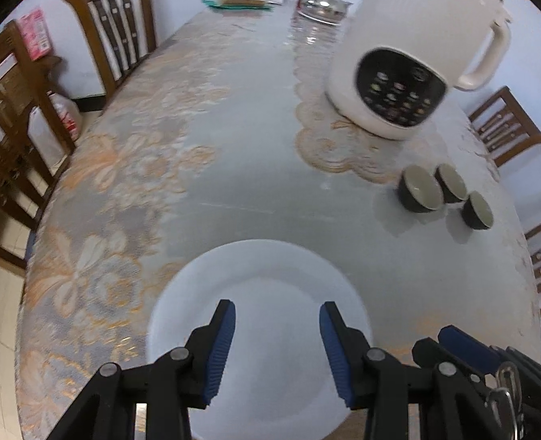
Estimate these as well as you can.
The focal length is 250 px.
- Say whether the plain white round plate at x=270, y=286 sits closer to the lens than the pale grey tablecloth at x=246, y=194 does. (Y/N)
- Y
- Say whether the cream appliance at x=407, y=62 sits closer to the lens than the spot at pixel x=106, y=89 does. (Y/N)
- Y
- Say whether the spot at pixel x=139, y=390 sits closer to the lens than the spot at pixel x=444, y=183 does. (Y/N)
- Y
- Say whether the spot at pixel x=116, y=79 sits closer to the lens than the spot at pixel x=261, y=169 does. (Y/N)
- N
